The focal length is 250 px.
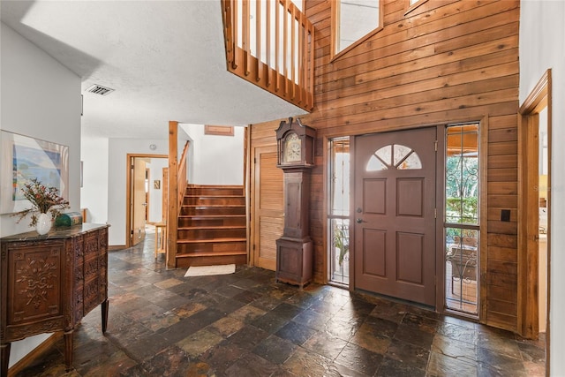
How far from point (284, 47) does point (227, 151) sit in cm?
377

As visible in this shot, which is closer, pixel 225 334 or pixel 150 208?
pixel 225 334

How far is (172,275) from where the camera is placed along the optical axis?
368cm

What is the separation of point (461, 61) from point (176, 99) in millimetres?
3147

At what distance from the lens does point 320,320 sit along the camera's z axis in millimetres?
2443

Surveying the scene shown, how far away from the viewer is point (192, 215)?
183 inches

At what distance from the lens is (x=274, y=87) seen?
2830mm

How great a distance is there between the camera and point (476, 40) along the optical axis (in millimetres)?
2414

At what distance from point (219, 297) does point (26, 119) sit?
243 cm

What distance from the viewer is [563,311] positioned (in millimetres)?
1185

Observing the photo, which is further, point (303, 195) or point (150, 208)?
point (150, 208)

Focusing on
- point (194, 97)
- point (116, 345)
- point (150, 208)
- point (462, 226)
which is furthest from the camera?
point (150, 208)

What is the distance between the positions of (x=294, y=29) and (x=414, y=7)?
4.49 feet

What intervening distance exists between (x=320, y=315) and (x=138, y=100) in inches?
130

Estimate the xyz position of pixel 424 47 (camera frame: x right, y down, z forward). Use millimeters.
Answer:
(1518, -1513, 2664)

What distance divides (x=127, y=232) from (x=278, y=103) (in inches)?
170

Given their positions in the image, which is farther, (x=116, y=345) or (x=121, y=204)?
(x=121, y=204)

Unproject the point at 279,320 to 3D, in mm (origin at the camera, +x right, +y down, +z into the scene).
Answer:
(-30, 1297, 2436)

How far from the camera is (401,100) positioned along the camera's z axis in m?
2.78

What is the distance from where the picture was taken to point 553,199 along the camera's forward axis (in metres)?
1.40

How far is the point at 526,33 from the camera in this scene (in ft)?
6.60

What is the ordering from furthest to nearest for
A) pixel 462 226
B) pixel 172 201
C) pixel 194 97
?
1. pixel 172 201
2. pixel 194 97
3. pixel 462 226

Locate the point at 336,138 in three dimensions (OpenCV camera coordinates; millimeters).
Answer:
(730, -676, 3342)
